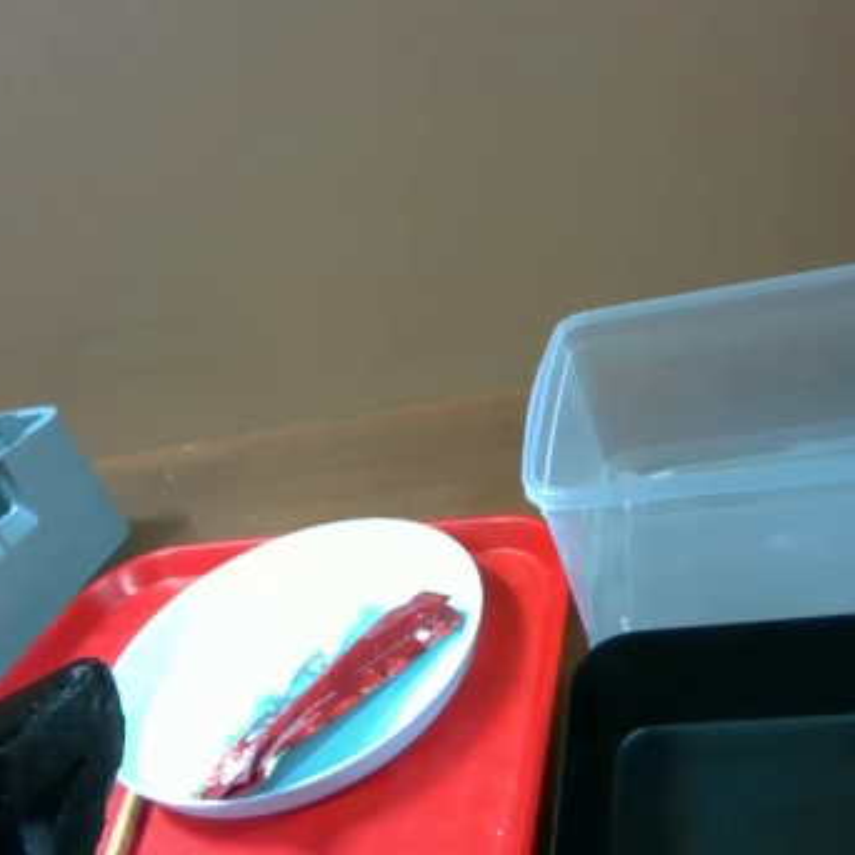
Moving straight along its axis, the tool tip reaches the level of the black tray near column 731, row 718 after 6.2 inches.
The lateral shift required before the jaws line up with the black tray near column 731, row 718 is 3.3 inches right.
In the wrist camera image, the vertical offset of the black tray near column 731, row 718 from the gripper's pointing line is 6.5 inches down.
